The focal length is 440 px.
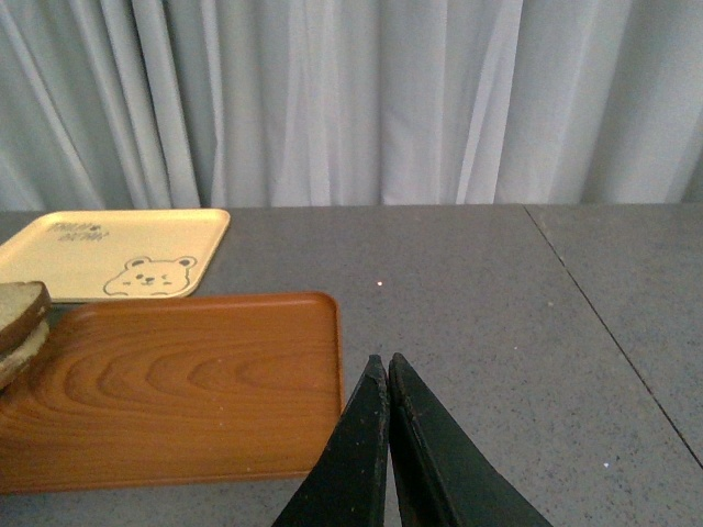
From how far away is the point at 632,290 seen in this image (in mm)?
526

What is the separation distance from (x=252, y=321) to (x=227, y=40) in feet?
1.280

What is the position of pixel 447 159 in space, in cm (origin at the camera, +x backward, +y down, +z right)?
(-66.7, -16.6, 14.6)

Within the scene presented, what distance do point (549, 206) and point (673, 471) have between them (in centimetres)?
46.9

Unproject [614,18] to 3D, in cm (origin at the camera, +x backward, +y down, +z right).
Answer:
(-58.0, -33.6, 35.1)

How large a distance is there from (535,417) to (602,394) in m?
0.074

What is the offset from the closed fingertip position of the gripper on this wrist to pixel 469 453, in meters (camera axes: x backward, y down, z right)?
(0.032, 0.007, 0.011)

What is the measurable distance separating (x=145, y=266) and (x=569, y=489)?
535mm

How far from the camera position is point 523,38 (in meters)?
0.572

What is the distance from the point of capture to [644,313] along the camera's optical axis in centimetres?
49.1

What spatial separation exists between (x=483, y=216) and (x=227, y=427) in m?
0.495

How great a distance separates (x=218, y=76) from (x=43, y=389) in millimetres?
444

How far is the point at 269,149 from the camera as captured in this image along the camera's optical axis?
0.676m

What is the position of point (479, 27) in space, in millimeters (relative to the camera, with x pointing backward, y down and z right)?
(-556, -309, 163)

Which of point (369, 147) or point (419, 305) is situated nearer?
point (419, 305)

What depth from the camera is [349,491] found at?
61mm

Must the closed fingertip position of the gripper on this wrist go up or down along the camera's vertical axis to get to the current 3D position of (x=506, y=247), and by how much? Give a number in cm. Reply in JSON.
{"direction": "up", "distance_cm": 5.2}

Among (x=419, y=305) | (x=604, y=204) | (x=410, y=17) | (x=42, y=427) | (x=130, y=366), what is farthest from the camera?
(x=604, y=204)

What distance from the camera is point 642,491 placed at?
1.054 ft

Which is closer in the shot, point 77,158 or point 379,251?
point 379,251

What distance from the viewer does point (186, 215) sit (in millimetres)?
693

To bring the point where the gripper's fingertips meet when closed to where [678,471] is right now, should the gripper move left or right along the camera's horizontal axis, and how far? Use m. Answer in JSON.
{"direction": "right", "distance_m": 0.244}

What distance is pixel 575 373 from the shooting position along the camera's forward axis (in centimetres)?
41.7

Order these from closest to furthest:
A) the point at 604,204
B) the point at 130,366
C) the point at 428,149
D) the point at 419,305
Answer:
the point at 130,366 → the point at 419,305 → the point at 428,149 → the point at 604,204

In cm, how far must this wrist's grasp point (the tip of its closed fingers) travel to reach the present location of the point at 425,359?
34.7

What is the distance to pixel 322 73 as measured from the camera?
0.605m

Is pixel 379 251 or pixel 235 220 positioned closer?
pixel 379 251
